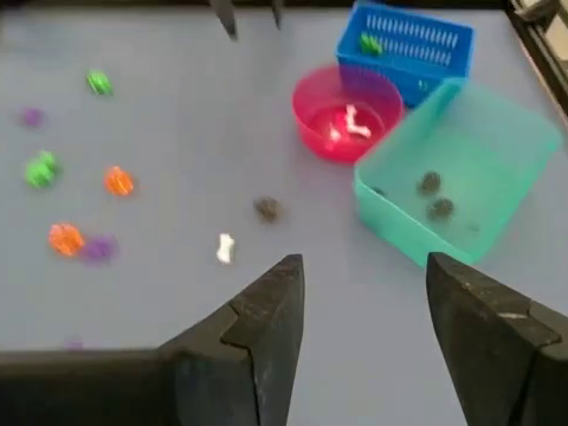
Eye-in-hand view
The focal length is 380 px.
Along where the gripper points, the separation between its tips and the dark trinket at column 430, row 184 is 11 inches.
Relative to the end effector, the orange pumpkin at column 66, row 241 falls on the left.
With respect to the fingers, the teal bin at column 469, row 137 is located on the right.
The teal bin at column 469, row 137 lies ahead of the gripper tips, along the gripper axis, by 14 inches.
The side offset from the fingertips to the dark trinket at column 430, row 184 works out to 4 inches to the right.
Looking down the gripper's axis, the fingertips are behind the orange pumpkin at column 66, row 241 by 8 inches.
